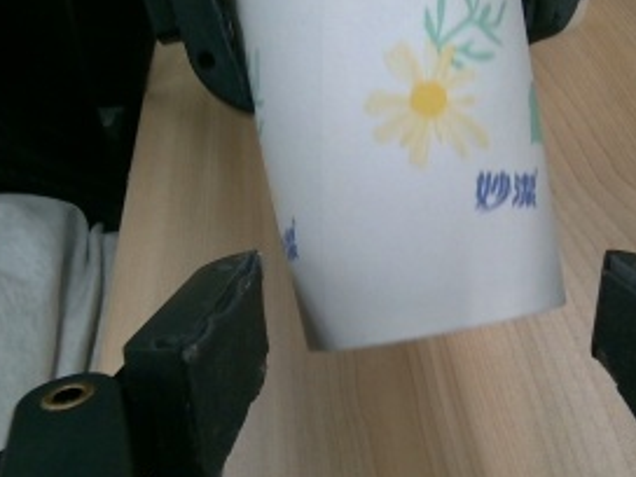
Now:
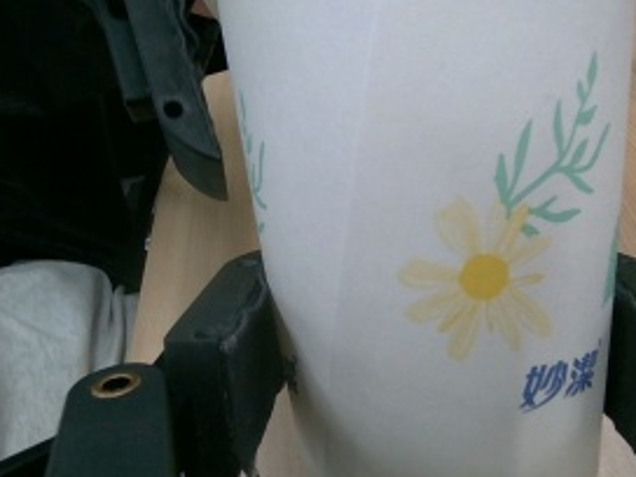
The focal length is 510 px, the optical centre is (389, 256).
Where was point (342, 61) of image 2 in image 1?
out of view
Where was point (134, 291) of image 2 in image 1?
[111, 229]
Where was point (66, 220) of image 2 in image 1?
[33, 149]
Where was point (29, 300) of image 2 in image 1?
out of view
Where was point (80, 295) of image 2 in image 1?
[48, 233]
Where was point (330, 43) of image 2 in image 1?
out of view
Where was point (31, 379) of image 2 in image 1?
out of view
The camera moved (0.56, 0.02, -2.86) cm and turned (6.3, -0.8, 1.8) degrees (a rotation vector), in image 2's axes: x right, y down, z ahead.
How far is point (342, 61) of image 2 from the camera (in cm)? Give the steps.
Same point in image 1: out of view, so can't triangulate
Depth by eye ≈ 6.0 cm
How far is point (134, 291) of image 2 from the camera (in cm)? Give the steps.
Same point in image 1: (111, 229)
Lens distortion: small
Without the rotation = (111, 229) rotated by (-6.3, 0.8, -1.8) degrees = (120, 294)
Shift in x = 120 − 134 = -14 px
Pixels from centre = 120 − 389 = -269 px
Depth = (focal length × move right − pixels from centre × move ahead) / shift = (510 × 0.56 − (-269) × (-2.86)) / (-14) = (285.6 − 769.34) / (-14) = -483.74 / (-14) = 34.6 cm
